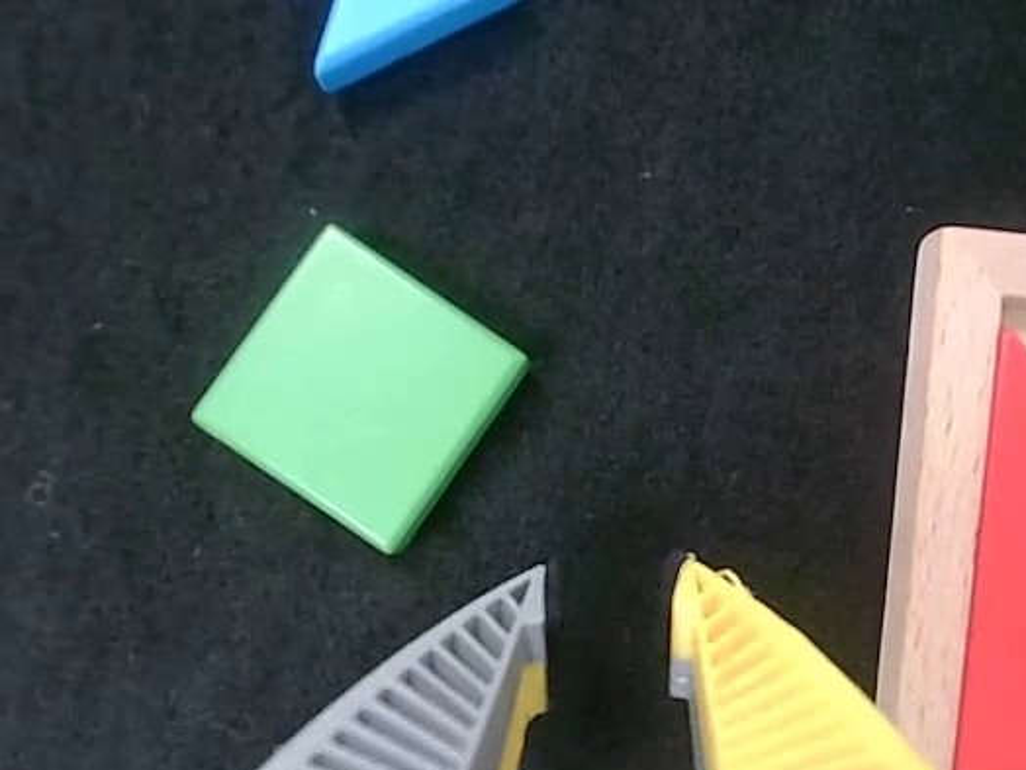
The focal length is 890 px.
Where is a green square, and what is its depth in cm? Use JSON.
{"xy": [359, 386], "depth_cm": 12.7}
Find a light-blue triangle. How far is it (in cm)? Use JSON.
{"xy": [404, 30], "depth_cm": 13.1}
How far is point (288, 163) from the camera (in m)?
0.136
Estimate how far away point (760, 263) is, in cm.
14.1
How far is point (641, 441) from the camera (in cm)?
13.9
